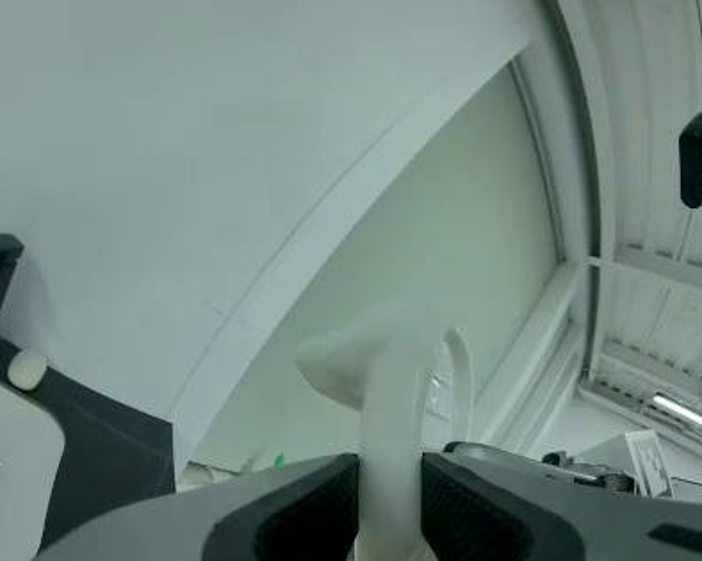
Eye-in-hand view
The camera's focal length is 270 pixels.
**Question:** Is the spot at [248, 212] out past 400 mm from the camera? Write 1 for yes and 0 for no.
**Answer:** 1

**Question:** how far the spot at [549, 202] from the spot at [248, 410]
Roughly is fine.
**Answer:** 1976 mm

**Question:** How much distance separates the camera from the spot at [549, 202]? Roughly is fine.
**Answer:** 1470 mm

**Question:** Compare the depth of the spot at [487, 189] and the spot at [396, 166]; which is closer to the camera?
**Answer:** the spot at [396, 166]

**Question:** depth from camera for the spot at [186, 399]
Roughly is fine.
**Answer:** 483 mm

